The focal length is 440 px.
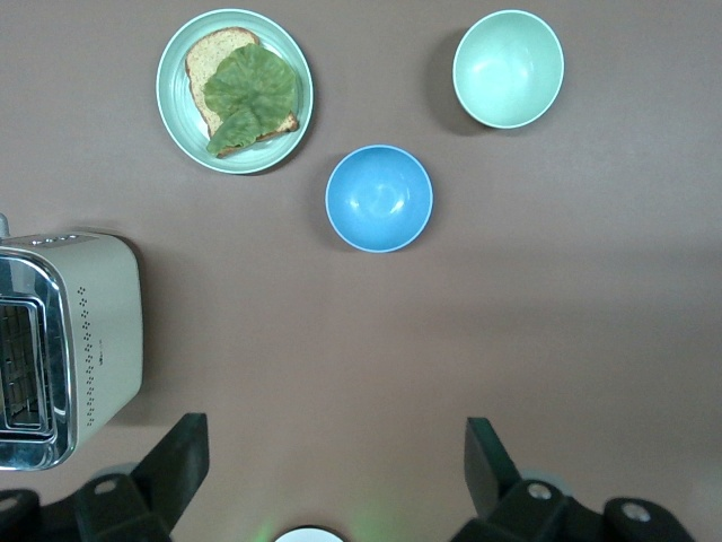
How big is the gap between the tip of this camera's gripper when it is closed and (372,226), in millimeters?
455

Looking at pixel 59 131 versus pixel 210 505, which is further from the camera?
pixel 210 505

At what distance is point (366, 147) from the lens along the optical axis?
54.2 cm

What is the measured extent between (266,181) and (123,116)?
207mm

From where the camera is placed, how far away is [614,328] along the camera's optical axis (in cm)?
64.4

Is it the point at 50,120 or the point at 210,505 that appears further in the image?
the point at 210,505

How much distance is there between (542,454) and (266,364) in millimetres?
451

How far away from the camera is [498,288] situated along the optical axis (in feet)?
2.072

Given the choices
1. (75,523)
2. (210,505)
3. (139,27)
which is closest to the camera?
(75,523)

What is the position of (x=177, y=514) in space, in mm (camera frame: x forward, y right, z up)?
(127, -55, -70)

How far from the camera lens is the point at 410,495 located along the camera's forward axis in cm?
69.5

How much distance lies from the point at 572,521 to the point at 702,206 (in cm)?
68.5

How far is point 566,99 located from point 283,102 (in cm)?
37.6

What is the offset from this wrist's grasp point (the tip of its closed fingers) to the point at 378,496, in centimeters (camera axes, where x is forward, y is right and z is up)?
(53.0, 3.3, -28.9)

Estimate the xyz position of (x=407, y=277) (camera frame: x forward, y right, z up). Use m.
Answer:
(0.628, 0.062, -0.002)

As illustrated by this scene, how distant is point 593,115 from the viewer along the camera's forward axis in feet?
1.927

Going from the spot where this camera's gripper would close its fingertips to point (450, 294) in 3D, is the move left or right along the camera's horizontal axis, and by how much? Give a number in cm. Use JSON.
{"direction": "right", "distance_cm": 13.5}

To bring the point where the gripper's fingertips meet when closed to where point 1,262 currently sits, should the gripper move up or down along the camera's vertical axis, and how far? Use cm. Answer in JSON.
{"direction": "up", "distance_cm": 7.6}

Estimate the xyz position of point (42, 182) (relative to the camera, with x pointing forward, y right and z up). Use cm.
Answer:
(59.5, -44.3, 12.9)

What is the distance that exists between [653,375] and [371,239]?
479 mm

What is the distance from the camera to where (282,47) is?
0.555 meters

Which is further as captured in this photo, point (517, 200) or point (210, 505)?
point (210, 505)

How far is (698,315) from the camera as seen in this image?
64.1 centimetres

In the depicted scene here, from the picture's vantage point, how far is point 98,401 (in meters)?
0.521

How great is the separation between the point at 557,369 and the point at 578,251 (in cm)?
18.0

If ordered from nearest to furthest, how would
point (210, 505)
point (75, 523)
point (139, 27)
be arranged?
point (75, 523)
point (139, 27)
point (210, 505)

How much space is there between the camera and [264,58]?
54.2 cm
